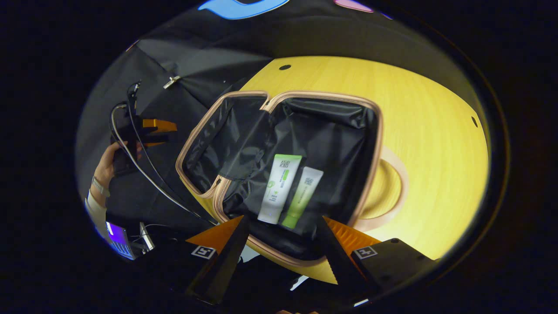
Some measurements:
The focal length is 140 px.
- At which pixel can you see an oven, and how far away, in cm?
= no oven in view
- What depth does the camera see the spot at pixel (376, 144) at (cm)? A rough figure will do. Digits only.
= 16
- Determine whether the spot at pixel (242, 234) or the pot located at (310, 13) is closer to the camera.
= not in view
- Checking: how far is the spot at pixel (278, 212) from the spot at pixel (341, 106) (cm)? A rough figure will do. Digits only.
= 25
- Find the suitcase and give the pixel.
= (375, 131)
